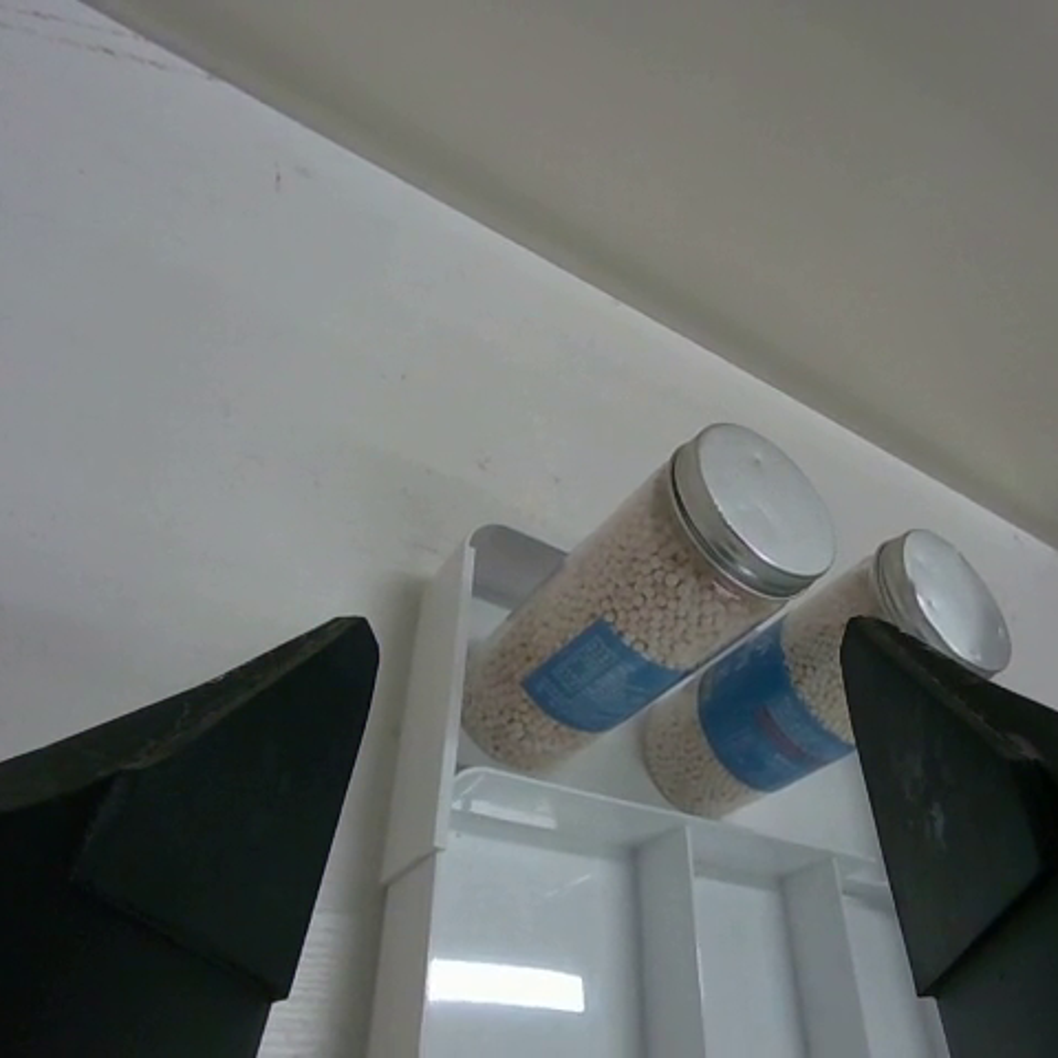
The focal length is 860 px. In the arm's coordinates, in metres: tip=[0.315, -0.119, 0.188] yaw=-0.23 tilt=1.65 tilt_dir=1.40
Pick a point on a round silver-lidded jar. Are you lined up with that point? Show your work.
Round silver-lidded jar: at (724, 534)
Where the gripper would land if lowered straight down: (263, 939)
Gap right in the image ≈ 0.056 m
Gap up in the image ≈ 0.079 m
Image right, in the arm's axes = (cos(yaw), sin(yaw)) = (cos(-0.23), sin(-0.23)) = (0.974, -0.228)
Image up, in the arm's axes = (-sin(yaw), cos(yaw)) = (0.228, 0.974)
Move = gap right × image right + gap up × image up = 0.056 × (0.974, -0.228) + 0.079 × (0.228, 0.974) = (0.073, 0.064) m
New position = tip + move = (0.315, -0.119) + (0.073, 0.064) = (0.388, -0.055) m
Distance to move = √(0.073² + 0.064²) = 0.097 m
Lined up (within 0.02 m)? 0.097 ≥ 0.02, so no
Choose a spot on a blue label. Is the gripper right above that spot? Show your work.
Blue label: at (768, 739)
Where the gripper would land if lowered straight down: (263, 939)
Gap right in the image ≈ 0.146 m
Gap up in the image ≈ 0.087 m
Image right, in the arm's axes = (cos(yaw), sin(yaw)) = (cos(-0.23), sin(-0.23)) = (0.974, -0.228)
Image up, in the arm's axes = (-sin(yaw), cos(yaw)) = (0.228, 0.974)
Move = gap right × image right + gap up × image up = 0.146 × (0.974, -0.228) + 0.087 × (0.228, 0.974) = (0.162, 0.051) m
New position = tip + move = (0.315, -0.119) + (0.162, 0.051) = (0.477, -0.068) m
Distance to move = √(0.162² + 0.051²) = 0.170 m
Lined up (within 0.02 m)? 0.170 ≥ 0.02, so no
